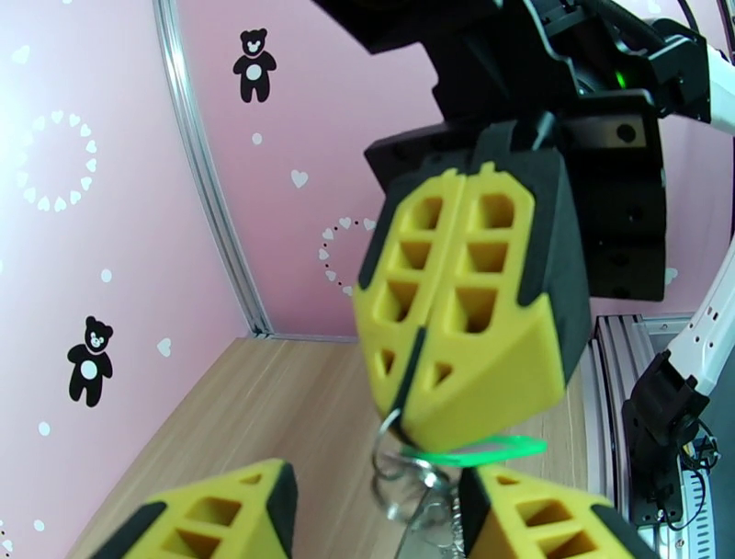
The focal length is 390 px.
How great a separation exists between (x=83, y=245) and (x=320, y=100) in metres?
0.480

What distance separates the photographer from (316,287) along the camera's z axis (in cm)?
79.7

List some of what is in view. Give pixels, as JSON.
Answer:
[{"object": "keyring", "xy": [401, 464]}, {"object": "green key", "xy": [478, 448]}]

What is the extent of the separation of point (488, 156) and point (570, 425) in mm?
462

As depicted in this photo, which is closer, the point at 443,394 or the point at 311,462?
the point at 443,394

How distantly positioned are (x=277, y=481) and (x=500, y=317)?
0.060 metres

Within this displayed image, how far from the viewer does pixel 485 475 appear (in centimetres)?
7.9

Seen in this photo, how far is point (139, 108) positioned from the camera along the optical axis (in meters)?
0.576

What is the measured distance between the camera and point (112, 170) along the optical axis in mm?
539

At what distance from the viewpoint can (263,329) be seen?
88.9 cm

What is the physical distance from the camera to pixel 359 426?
52.9cm

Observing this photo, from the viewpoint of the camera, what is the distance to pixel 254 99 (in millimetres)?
635

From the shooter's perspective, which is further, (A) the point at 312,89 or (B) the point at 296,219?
(B) the point at 296,219

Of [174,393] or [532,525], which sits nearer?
[532,525]

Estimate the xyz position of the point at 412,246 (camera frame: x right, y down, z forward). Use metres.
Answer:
(0.008, -0.010, 0.095)

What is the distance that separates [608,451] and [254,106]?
0.801 meters

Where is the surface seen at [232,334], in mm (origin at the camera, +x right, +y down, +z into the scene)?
(-328, 103, 827)

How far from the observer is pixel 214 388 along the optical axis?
0.677 metres
